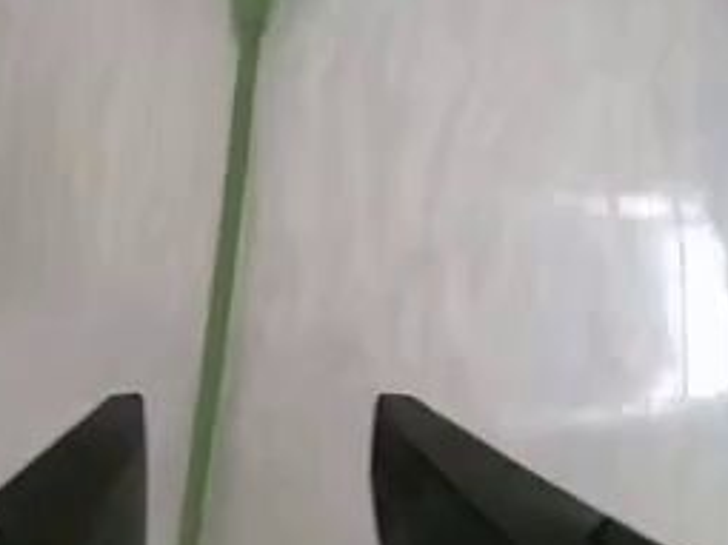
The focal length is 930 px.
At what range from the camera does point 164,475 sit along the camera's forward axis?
0.202 meters

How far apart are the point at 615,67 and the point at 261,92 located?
0.250 ft

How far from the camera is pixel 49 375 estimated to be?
205 mm

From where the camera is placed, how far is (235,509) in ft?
0.662

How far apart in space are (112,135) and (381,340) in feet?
0.256

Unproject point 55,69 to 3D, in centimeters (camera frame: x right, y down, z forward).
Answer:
(-7.4, -4.9, 21.3)

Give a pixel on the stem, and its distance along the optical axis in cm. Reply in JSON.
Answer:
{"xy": [226, 252], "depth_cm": 20.8}

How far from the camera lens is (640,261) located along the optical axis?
0.207 m

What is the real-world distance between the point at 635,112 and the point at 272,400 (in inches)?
3.89

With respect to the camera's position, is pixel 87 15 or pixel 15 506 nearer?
pixel 15 506

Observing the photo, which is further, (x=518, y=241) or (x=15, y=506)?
(x=518, y=241)

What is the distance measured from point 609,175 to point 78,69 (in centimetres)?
12.2

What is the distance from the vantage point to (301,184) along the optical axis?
0.687 ft

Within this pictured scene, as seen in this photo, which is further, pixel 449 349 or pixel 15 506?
pixel 449 349

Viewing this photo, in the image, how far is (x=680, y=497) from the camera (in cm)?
20.2

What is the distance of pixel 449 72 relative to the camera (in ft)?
0.695

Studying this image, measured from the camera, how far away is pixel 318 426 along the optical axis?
204mm

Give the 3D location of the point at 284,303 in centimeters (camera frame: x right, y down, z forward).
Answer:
(-1.8, 0.7, 20.7)
